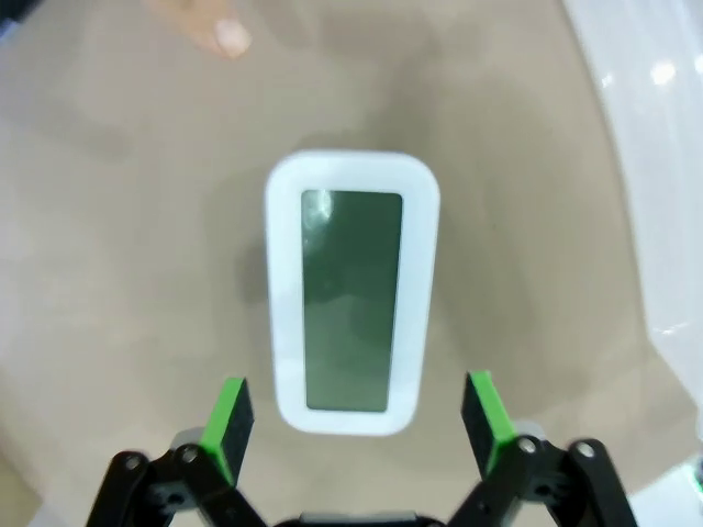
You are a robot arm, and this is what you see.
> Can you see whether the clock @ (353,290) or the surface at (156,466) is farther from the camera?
the clock @ (353,290)
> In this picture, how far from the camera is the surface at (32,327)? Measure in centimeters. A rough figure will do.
23 centimeters
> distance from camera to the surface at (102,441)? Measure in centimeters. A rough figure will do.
27 centimeters
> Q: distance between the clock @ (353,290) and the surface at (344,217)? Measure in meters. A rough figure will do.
0.03 meters
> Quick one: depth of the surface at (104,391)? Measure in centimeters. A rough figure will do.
25 centimeters
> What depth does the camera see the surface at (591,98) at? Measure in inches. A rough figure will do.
7 inches
